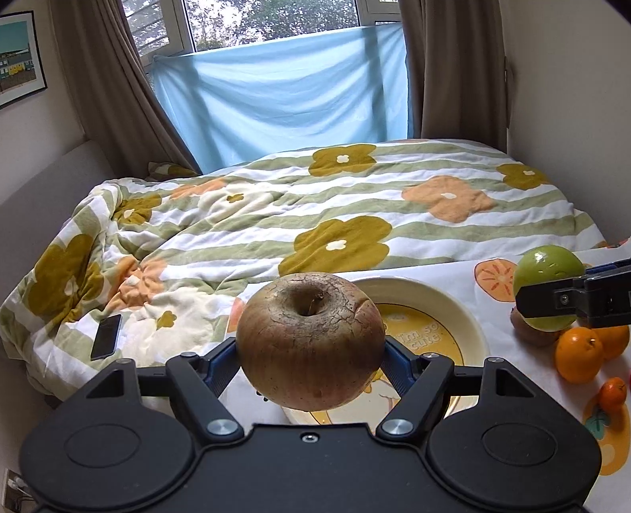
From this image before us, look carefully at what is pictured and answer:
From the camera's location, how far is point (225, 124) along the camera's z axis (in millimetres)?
1435

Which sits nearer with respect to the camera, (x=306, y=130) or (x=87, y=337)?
(x=87, y=337)

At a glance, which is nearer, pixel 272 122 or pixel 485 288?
pixel 485 288

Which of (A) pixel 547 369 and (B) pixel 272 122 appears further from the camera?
(B) pixel 272 122

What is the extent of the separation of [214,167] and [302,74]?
0.710 metres

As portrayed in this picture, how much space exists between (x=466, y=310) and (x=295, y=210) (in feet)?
2.397

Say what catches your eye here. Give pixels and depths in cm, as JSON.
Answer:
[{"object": "dark phone", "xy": [106, 336], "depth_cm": 60.1}, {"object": "flower-patterned striped quilt", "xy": [354, 205], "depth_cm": 87.5}]

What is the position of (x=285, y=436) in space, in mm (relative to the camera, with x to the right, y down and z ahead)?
(-7, 40, 58)

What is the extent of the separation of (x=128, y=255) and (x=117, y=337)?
1.082 feet

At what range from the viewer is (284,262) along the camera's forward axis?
28.94 inches

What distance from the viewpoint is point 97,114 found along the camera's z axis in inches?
45.03

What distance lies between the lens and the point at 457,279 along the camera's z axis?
1.155 feet

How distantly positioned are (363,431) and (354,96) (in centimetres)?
160.5

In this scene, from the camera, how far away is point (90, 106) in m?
1.102

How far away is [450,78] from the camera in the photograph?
3.742 feet

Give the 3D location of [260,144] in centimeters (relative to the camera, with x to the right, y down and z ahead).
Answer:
(-29.6, -60.8, 151.5)

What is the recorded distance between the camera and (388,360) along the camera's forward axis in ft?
0.392

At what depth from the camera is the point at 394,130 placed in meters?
1.508
